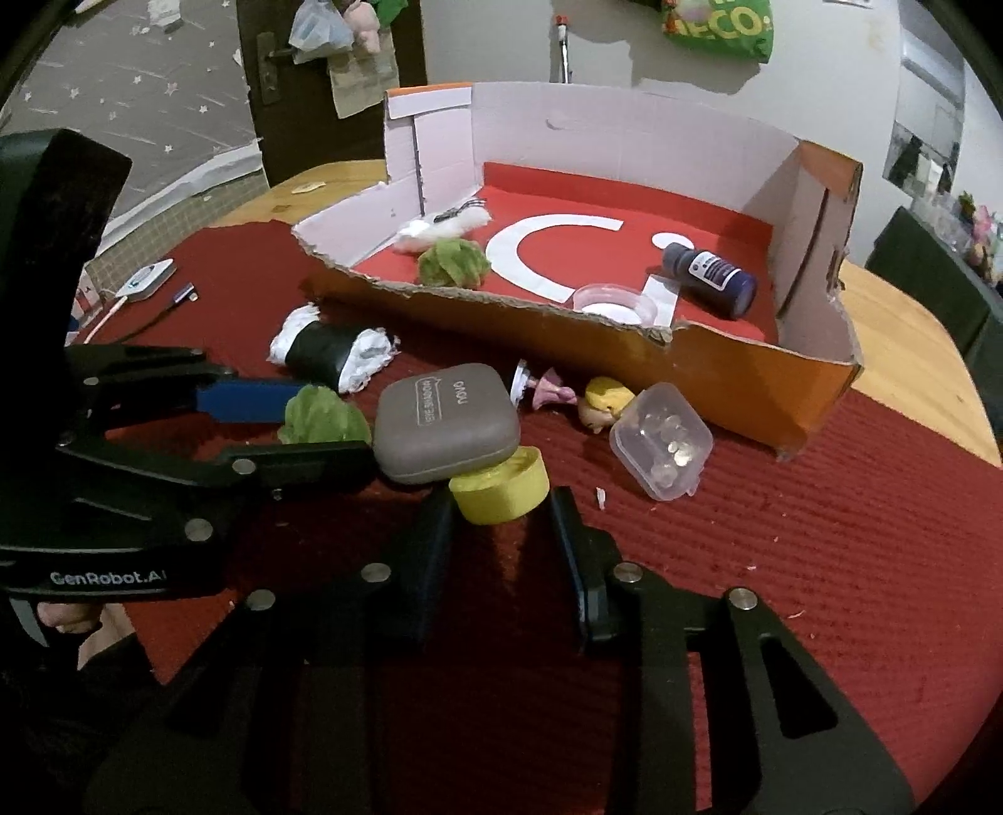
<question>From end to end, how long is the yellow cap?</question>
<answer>About 2.8 cm</answer>
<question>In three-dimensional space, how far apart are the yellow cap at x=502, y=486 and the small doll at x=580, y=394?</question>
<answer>About 5.5 cm</answer>
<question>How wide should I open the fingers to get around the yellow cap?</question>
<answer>About 1.8 cm</answer>
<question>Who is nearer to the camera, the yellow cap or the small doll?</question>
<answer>The yellow cap</answer>
